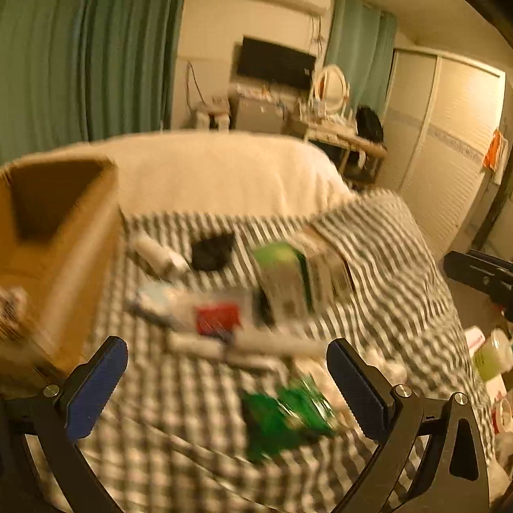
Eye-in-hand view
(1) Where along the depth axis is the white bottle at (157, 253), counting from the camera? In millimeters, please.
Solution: roughly 332 millimeters
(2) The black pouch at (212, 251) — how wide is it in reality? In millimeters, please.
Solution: roughly 60 millimeters
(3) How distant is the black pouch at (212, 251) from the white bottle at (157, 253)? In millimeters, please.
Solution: roughly 79 millimeters
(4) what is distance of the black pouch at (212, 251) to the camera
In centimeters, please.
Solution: roughly 35 centimeters
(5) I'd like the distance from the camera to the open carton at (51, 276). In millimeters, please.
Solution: roughly 153 millimeters
